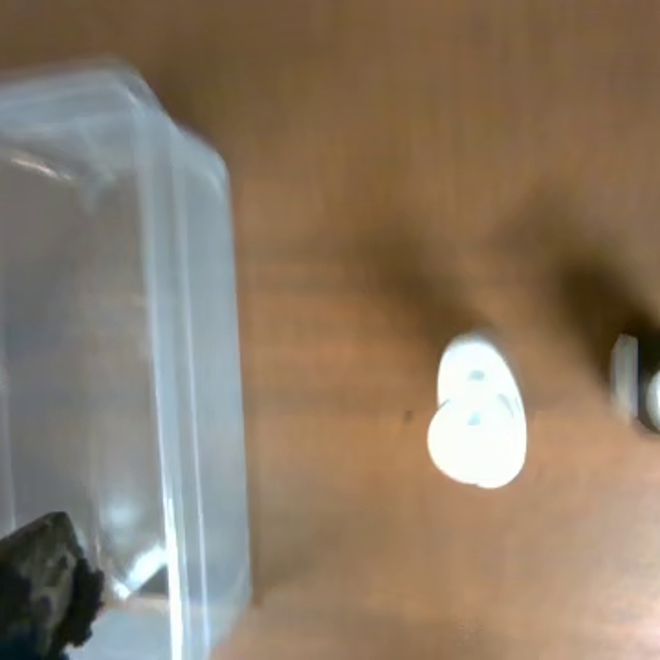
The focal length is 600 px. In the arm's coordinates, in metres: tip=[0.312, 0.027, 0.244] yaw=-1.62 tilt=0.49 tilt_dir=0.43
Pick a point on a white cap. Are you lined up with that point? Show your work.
White cap: pixel (479, 422)
Where the gripper would land: (438, 431)
Gap right in the image ≈ 0.014 m
Gap up in the image ≈ 0.004 m
Image right, in the arm's axes = (cos(yaw), sin(yaw)) = (cos(-1.62), sin(-1.62)) = (-0.049, -0.999)
Image up, in the arm's axes = (-sin(yaw), cos(yaw)) = (0.999, -0.049)
Move = gap right * image right + gap up * image up = 0.014 * (-0.049, -0.999) + 0.004 * (0.999, -0.049) = (0.003, -0.014) m
New position = tip + move = (0.312, 0.027) + (0.003, -0.014) = (0.315, 0.013) m
Distance to move = sqrt(0.003^2 + (-0.014)^2) = 0.014 m
Lined up (within 0.02 m)? 0.014 < 0.02, so yes
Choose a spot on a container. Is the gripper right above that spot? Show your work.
Container: pixel (79, 189)
Where the gripper would land: (438, 431)
Gap right in the image ≈ -0.260 m
Gap up in the image ≈ 0.130 m
Image right, in the arm's axes = (cos(yaw), sin(yaw)) = (cos(-1.62), sin(-1.62)) = (-0.049, -0.999)
Image up, in the arm's axes = (-sin(yaw), cos(yaw)) = (0.999, -0.049)
Move = gap right * image right + gap up * image up = -0.260 * (-0.049, -0.999) + 0.130 * (0.999, -0.049) = (0.143, 0.253) m
New position = tip + move = (0.312, 0.027) + (0.143, 0.253) = (0.455, 0.280) m
Distance to move = sqrt(0.143^2 + 0.253^2) = 0.291 m
Lined up (within 0.02 m)? 0.291 >= 0.02, so no
